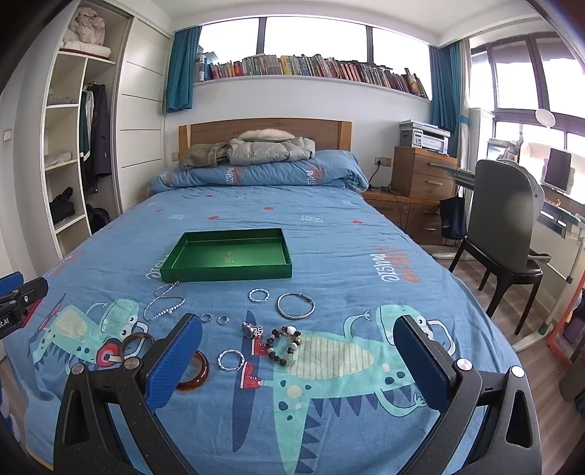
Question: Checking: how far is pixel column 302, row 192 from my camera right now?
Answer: approx. 131 cm

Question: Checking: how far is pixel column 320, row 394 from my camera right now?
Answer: approx. 25 cm

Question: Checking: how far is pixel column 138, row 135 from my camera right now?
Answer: approx. 135 cm

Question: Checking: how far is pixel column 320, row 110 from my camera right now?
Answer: approx. 172 cm

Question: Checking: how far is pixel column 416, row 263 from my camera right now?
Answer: approx. 58 cm

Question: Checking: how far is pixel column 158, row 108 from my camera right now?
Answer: approx. 153 cm

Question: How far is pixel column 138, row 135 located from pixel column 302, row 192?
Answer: approx. 150 cm

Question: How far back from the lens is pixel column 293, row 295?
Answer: approx. 44 cm

